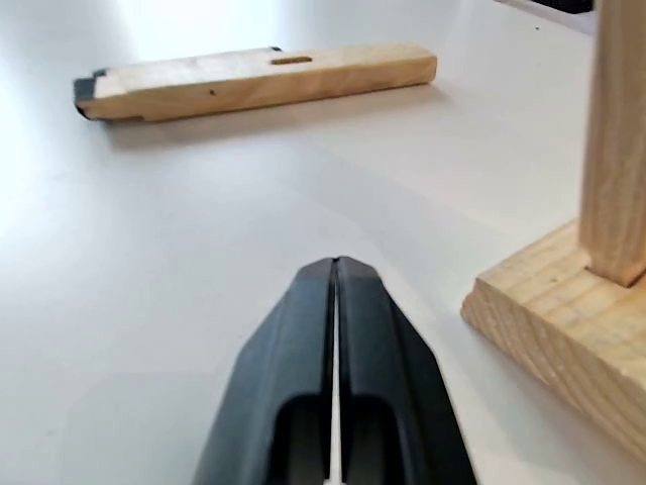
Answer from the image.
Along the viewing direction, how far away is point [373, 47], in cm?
23.9 centimeters
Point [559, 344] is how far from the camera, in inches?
3.8 inches
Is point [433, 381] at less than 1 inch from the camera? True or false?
false
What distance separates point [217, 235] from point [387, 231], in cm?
8.2 centimeters
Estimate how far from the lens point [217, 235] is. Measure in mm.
143 millimeters
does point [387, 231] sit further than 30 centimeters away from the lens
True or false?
false
